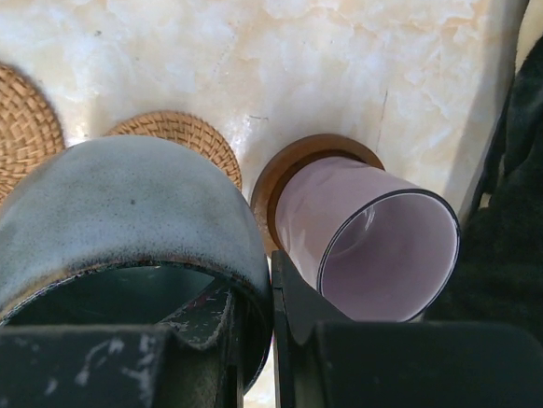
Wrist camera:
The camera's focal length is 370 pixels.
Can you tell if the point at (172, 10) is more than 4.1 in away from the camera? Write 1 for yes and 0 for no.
1
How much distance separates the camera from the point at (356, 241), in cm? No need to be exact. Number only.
28
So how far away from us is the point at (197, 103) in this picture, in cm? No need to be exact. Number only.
23
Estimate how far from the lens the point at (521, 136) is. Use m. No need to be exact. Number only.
0.27
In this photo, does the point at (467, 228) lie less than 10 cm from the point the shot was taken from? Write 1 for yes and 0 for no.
0
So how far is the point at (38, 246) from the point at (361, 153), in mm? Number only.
218
